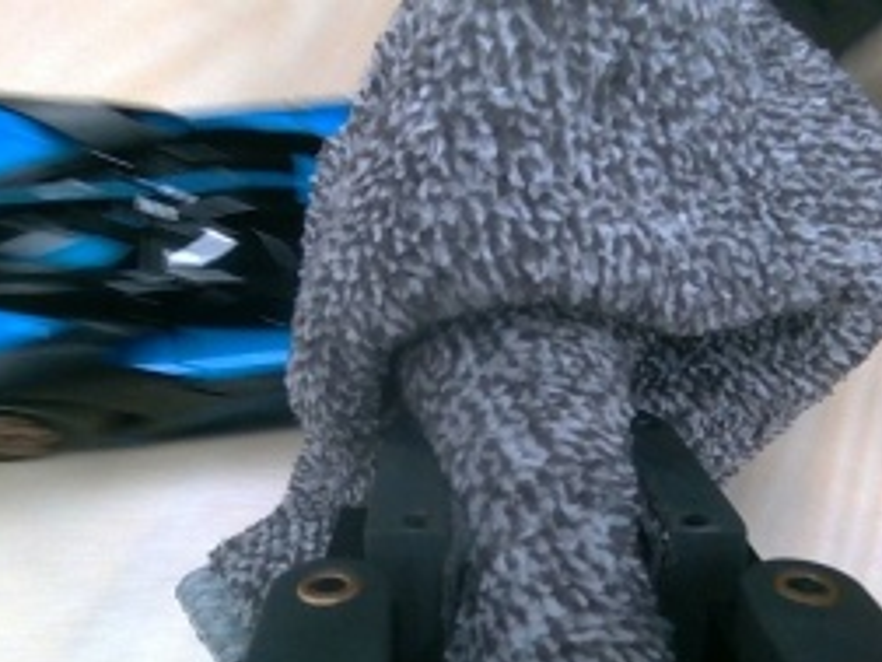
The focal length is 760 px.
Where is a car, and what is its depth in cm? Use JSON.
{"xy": [26, 253], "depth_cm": 13.0}
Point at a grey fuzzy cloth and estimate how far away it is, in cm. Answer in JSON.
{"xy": [624, 222], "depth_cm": 7.5}
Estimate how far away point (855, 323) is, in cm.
9.2
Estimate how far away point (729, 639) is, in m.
0.068
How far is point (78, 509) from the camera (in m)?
0.142
